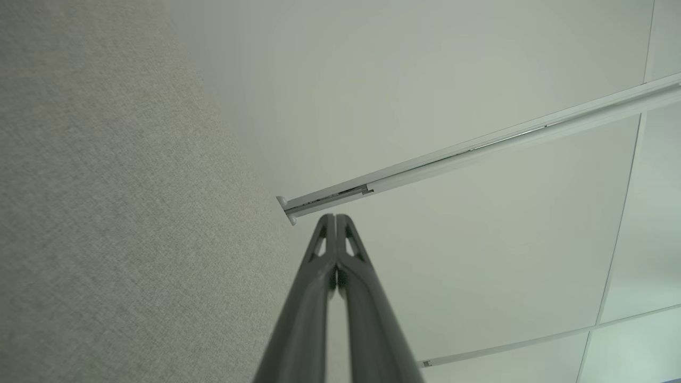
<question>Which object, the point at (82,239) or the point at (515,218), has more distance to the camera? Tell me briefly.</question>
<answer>The farther one is the point at (515,218).</answer>
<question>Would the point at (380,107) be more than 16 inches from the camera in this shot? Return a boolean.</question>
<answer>True</answer>
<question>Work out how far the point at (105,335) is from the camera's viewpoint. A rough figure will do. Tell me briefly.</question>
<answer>Somewhere near 5 inches.</answer>
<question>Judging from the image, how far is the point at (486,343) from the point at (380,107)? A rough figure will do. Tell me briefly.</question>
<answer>Roughly 44 inches in a straight line.</answer>
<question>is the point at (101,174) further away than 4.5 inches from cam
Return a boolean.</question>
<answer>True</answer>
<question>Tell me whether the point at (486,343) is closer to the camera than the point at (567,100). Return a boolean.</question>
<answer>False</answer>
